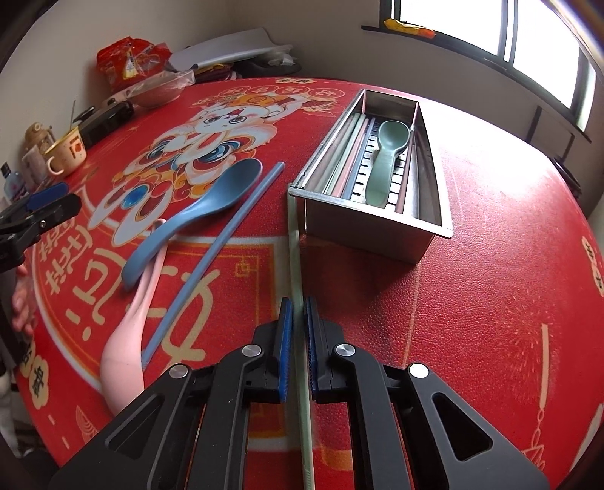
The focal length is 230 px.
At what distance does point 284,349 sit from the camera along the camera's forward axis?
3.22 inches

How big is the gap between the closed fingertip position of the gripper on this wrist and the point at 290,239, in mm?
54

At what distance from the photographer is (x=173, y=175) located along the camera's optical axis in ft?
0.735

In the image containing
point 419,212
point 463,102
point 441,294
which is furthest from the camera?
point 463,102

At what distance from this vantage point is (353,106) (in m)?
0.224

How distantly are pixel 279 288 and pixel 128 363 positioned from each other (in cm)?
10.6

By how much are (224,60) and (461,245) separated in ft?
3.345

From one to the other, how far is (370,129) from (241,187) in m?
0.199

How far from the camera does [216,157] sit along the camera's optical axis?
23.9cm

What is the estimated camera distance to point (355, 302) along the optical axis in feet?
0.431

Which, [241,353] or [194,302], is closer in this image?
[241,353]

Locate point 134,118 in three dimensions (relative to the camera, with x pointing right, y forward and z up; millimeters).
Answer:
(-435, 434, 352)

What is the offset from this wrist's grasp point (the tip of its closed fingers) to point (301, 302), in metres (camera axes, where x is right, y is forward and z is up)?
(0.001, 0.003, 0.007)

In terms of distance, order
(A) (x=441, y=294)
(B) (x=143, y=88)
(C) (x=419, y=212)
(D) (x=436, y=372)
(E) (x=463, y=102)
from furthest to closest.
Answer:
(E) (x=463, y=102) > (B) (x=143, y=88) > (C) (x=419, y=212) > (A) (x=441, y=294) > (D) (x=436, y=372)

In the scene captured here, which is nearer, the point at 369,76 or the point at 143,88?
the point at 143,88

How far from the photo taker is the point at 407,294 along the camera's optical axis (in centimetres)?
13.2

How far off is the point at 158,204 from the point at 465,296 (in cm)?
27.0

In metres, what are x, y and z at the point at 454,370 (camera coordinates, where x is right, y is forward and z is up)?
(0.091, 0.099, -0.069)

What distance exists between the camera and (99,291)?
13.9 centimetres

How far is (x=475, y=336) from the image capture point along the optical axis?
10.9 cm

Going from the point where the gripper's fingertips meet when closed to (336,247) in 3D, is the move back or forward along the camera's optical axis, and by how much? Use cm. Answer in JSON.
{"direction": "forward", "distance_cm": 2.6}

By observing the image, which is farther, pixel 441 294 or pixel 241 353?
pixel 441 294

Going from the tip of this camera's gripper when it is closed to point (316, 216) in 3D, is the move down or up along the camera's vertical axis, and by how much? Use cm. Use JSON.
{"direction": "up", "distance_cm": 5.8}

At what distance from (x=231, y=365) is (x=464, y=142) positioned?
400mm

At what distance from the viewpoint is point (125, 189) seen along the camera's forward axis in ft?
0.726

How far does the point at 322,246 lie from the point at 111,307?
165 millimetres

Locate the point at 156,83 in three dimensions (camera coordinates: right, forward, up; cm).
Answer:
(-39.7, 43.9, 47.2)
